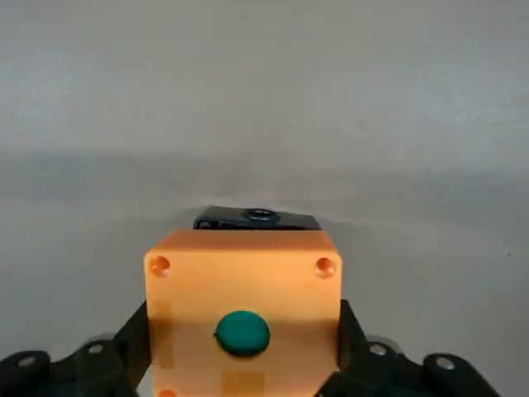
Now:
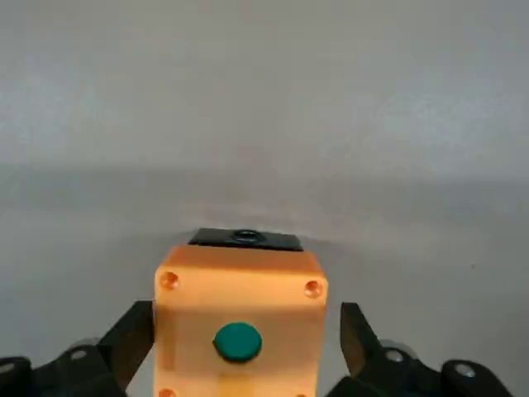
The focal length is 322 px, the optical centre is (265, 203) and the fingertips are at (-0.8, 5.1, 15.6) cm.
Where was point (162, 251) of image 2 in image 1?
[162, 234]
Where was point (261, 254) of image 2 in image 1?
[268, 234]
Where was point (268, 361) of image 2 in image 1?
[277, 354]
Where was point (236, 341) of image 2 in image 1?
[240, 333]
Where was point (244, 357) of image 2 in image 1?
[250, 351]
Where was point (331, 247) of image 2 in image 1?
[351, 229]
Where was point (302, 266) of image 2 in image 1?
[314, 244]
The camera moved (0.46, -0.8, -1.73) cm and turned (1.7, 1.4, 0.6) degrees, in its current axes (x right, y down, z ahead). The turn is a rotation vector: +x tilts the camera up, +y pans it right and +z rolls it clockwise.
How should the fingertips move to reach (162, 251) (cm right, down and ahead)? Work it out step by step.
Same point in image 1: (162, 234)
Lens distortion: small
Corrected for the turn = (162, 234) rotated by (-1.7, -1.4, -0.6) degrees = (153, 245)
Parallax in x = 153 - 162 = -9 px, too small to triangulate
Depth by eye ≈ 21.9 cm
Right of the camera = (x - centre x) · depth / focal length = (162 - 265) · 21.9 / 322 = -7.0 cm
Down from the camera = (y - centre y) · depth / focal length = (251 - 203) · 21.9 / 322 = 3.3 cm
Offset = (right, down, depth) - fingertips = (-7.0, 3.3, 21.9) - (-0.8, 5.1, 15.6) = (-6.2, -1.8, 6.3) cm
Between the fingers? no
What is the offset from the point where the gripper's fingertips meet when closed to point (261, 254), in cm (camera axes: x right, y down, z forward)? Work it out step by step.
Same point in image 1: (268, 234)
Lens distortion: small, but the point shifts too little to triangulate reliably
Depth by eye ≈ 15.9 cm
Right of the camera = (x - centre x) · depth / focal length = (261 - 265) · 15.9 / 322 = -0.2 cm
Down from the camera = (y - centre y) · depth / focal length = (254 - 203) · 15.9 / 322 = 2.5 cm
Offset = (right, down, depth) - fingertips = (-0.2, 2.5, 15.9) - (-0.8, 5.1, 15.6) = (0.6, -2.6, 0.3) cm
Between the fingers? no
